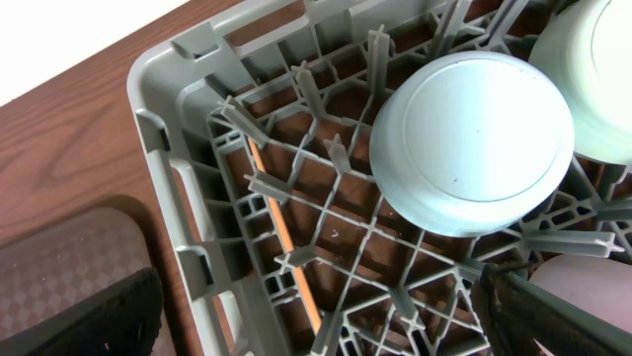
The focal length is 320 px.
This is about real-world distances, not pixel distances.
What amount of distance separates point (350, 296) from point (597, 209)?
191 millimetres

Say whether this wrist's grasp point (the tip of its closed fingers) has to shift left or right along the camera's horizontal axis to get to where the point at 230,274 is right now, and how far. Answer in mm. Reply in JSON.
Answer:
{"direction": "left", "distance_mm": 57}

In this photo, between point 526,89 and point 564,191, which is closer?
point 526,89

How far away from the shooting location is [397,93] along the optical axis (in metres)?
0.192

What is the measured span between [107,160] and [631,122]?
0.411 metres

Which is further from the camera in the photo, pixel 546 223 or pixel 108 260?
pixel 108 260

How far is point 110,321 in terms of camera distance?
77 millimetres

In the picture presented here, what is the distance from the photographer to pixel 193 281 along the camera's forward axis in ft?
0.619

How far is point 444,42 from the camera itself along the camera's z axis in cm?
23.4

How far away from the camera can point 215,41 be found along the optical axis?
224 millimetres

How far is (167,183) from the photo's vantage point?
200 millimetres

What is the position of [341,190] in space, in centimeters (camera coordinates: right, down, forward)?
(2.4, 1.2, 27.8)

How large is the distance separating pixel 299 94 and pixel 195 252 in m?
0.161

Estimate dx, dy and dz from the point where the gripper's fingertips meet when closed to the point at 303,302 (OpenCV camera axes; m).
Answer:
(-0.007, 0.061, 0.150)

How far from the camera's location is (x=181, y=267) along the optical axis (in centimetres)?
18.6

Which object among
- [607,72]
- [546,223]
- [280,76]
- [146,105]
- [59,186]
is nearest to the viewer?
[607,72]

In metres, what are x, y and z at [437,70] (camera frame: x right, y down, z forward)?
(0.072, -0.061, 0.184)

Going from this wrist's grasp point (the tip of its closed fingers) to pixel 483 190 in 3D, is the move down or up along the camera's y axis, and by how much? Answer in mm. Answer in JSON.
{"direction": "up", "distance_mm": 28}

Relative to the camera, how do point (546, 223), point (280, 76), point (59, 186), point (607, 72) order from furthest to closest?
point (59, 186) → point (280, 76) → point (546, 223) → point (607, 72)

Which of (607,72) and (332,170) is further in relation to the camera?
(332,170)

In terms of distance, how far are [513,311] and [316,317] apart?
18.9cm

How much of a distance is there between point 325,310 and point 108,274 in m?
0.206

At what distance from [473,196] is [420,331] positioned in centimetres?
12.5

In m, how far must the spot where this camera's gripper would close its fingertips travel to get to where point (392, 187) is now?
0.119

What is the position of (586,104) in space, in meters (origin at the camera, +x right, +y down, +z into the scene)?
(0.155, -0.041, 0.180)

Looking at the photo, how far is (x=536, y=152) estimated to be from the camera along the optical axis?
0.554ft

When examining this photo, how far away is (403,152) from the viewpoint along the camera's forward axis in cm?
18.1
